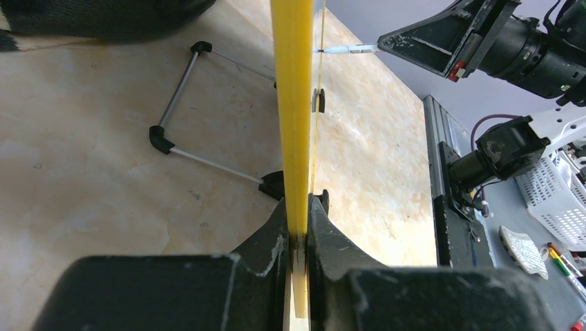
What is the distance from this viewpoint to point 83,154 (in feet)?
0.662

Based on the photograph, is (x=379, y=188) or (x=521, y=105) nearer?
(x=379, y=188)

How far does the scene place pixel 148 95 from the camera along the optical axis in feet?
0.852

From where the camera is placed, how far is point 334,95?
1.548 feet

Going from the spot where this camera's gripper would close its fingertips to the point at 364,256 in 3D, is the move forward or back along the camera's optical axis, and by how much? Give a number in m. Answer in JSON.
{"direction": "back", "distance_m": 0.064}

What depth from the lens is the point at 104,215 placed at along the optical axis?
0.190 m

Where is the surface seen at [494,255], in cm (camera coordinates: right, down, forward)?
(34.1, 15.7, 51.3)

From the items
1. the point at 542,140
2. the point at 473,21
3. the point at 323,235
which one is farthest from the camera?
the point at 542,140

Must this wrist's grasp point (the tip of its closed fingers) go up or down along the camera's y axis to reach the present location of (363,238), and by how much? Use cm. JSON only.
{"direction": "down", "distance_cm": 6.3}

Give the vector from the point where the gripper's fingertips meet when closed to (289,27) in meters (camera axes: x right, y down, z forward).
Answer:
(-0.002, -0.044, -0.096)

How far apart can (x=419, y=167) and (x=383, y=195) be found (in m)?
0.167

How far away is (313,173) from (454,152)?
0.449 metres

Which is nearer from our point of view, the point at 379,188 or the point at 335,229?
the point at 335,229

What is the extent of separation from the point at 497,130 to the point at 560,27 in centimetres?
23.5

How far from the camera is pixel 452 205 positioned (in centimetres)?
50.1

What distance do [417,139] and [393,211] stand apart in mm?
254

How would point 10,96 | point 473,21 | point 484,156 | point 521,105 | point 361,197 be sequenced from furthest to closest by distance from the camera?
point 521,105 → point 484,156 → point 361,197 → point 473,21 → point 10,96

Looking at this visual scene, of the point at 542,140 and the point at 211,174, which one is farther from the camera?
the point at 542,140

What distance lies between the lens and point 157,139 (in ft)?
0.769

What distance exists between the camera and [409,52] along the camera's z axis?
32.9 centimetres

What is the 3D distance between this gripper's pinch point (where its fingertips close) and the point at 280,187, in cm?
13.3

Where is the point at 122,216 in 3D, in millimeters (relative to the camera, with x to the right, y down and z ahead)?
(-117, 34, 197)

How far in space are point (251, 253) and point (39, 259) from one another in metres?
0.152

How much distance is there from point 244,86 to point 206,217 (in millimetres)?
172

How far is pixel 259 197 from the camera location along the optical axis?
0.900 ft

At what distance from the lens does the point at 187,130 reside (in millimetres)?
265

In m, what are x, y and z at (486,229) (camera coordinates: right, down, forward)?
(0.350, 0.119, 0.551)
